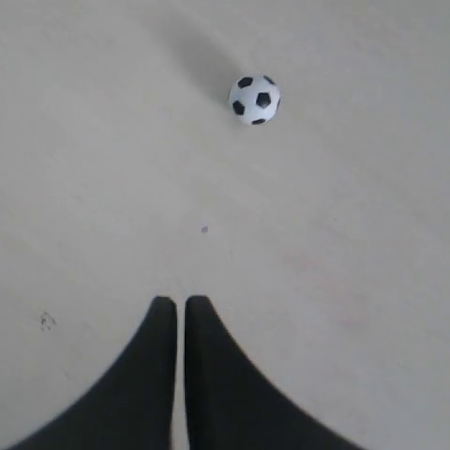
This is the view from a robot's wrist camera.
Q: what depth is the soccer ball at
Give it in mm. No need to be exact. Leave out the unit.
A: 308
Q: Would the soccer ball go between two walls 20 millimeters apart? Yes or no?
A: no
